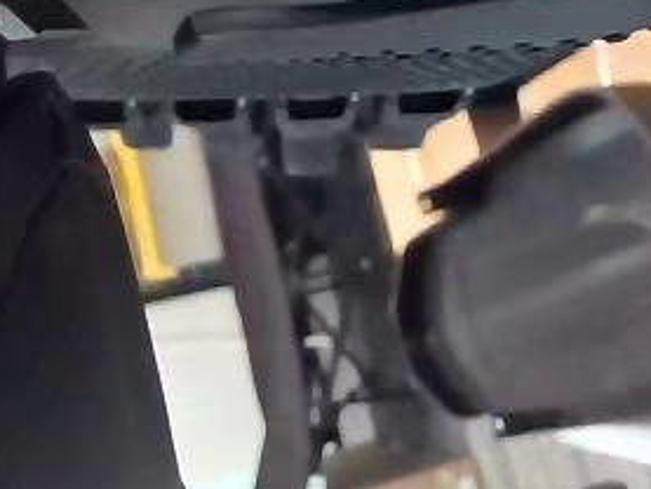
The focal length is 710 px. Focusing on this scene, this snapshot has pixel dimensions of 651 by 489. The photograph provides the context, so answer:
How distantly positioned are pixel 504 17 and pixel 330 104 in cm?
3.3

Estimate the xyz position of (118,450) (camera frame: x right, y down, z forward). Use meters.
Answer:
(-0.020, 0.020, 0.068)

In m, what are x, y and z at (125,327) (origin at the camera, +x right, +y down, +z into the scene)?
(-0.020, 0.009, 0.070)

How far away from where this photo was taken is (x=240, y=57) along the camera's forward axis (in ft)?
0.257

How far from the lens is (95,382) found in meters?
0.064

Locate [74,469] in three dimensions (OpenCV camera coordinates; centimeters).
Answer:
(-2.2, 2.0, 6.1)

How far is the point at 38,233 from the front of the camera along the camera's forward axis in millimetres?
59

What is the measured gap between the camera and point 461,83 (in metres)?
0.093

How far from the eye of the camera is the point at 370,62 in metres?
0.084

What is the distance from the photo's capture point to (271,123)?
11.2 centimetres

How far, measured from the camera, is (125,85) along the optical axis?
8.4 cm

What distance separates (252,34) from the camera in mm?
71

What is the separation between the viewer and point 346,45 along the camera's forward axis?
77mm
